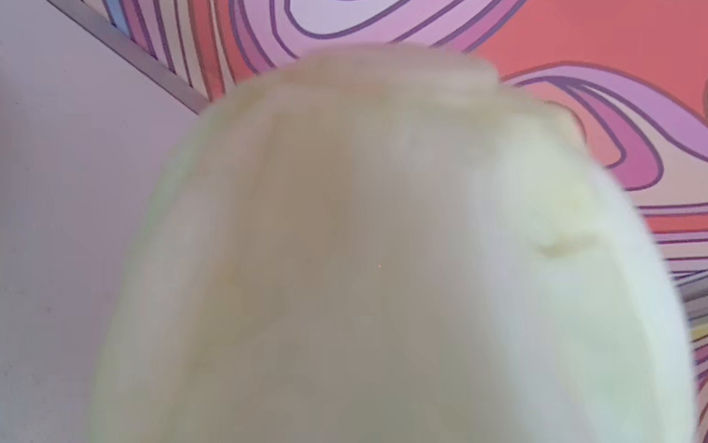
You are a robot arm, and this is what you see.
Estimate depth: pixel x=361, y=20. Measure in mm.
About 474 mm from the camera.
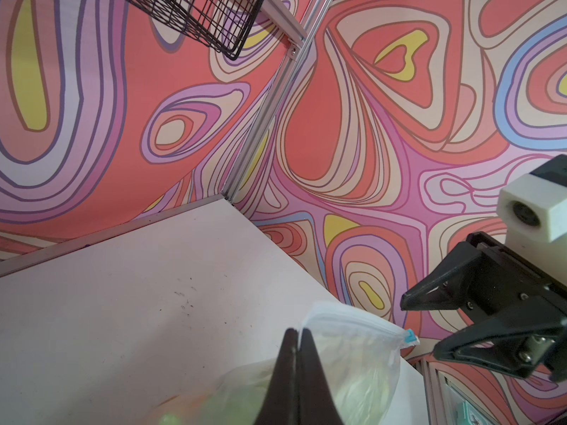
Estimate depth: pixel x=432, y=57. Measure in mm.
About 480 mm from the camera.
